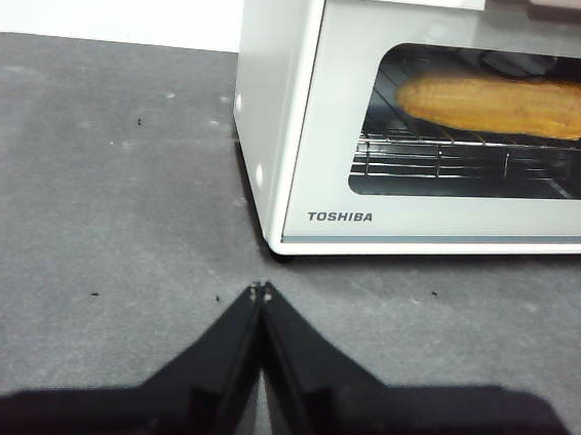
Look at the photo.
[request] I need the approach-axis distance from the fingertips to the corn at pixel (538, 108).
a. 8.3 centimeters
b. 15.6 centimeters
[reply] b
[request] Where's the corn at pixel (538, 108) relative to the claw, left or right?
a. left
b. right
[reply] b
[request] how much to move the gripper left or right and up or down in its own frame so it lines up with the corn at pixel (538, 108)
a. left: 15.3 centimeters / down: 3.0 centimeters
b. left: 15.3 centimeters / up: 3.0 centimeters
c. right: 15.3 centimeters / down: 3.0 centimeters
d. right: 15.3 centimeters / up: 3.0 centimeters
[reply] d
